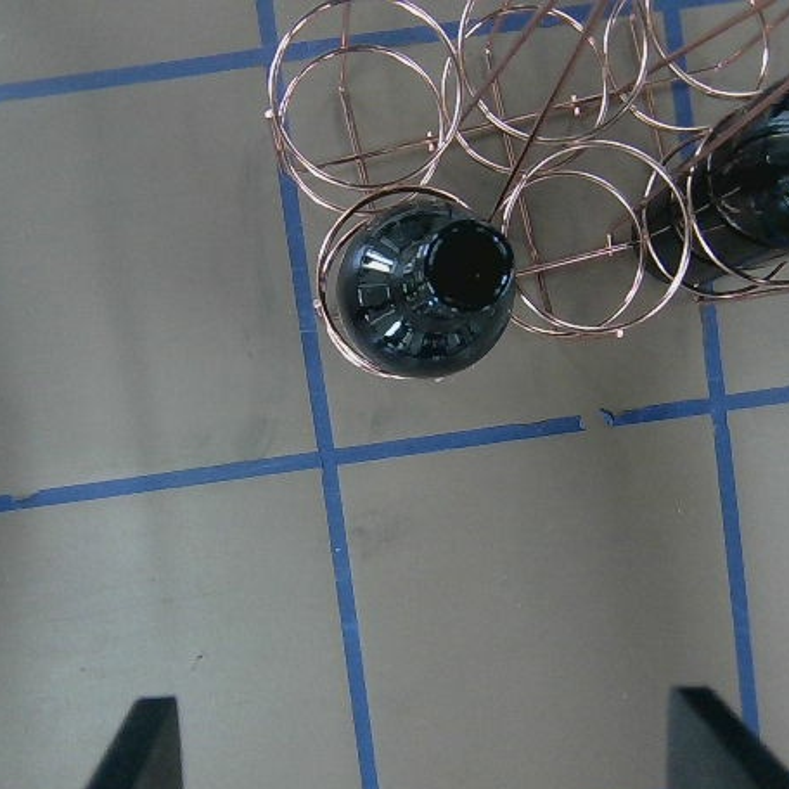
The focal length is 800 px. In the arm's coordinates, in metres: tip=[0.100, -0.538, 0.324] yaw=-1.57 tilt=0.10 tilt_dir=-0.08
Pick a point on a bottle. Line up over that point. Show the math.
Bottle: pixel (426, 293)
Going straight down, the gripper lands at: (377, 514)
Error right in the picture ≈ 0.009 m
Error up in the picture ≈ 0.094 m
Picture right, in the arm's axes = (cos(yaw), sin(yaw)) = (cos(-1.57), sin(-1.57)) = (0.001, -1.000)
Picture up, in the arm's axes = (-sin(yaw), cos(yaw)) = (1.000, 0.001)
Move = error right · picture right + error up · picture up = 0.009 · (0.001, -1.000) + 0.094 · (1.000, 0.001) = (0.094, -0.009) m
Goal = tip + move = (0.100, -0.538) + (0.094, -0.009) = (0.194, -0.547) m
Distance to move = √(0.094² + (-0.009)²) = 0.094 m
Lined up before the move (within 0.02 m)? 0.094 ≥ 0.02, so no
